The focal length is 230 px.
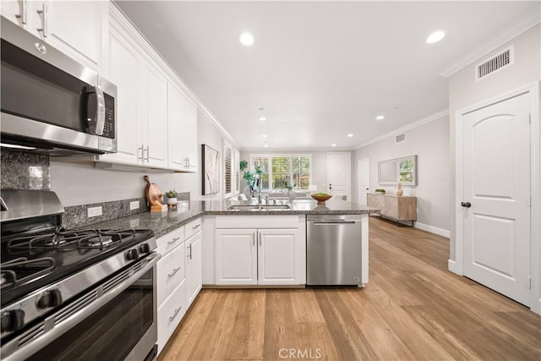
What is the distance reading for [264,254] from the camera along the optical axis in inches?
96.8

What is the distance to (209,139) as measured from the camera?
4660 millimetres

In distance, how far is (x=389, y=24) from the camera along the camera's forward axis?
203 centimetres

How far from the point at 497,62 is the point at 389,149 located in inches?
183

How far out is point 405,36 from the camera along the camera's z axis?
2.21 metres

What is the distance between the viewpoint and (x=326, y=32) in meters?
2.13

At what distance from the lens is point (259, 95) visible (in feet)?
12.1

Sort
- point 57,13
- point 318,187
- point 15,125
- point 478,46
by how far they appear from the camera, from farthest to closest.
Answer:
point 318,187 > point 478,46 > point 57,13 > point 15,125

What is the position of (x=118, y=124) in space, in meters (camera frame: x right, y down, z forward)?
(-1.03, -0.38, 1.55)

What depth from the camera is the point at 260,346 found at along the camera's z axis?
1.65 meters

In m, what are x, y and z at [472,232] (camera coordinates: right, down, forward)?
(2.38, 0.61, 2.69)

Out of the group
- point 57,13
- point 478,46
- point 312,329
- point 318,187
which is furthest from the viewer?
point 318,187

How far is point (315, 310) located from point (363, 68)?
2782 mm

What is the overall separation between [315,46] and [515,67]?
1930 millimetres

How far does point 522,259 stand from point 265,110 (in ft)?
13.0

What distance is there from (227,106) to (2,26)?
3.50 m

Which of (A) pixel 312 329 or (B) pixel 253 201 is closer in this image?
(A) pixel 312 329

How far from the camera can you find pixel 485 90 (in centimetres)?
252

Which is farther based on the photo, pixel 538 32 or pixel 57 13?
pixel 538 32

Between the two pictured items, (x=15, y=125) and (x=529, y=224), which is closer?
(x=15, y=125)

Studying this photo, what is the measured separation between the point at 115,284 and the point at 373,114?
5102 mm

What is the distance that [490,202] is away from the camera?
8.08ft

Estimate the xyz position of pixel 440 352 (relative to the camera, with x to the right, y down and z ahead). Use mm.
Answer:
(1183, 1192, 1584)
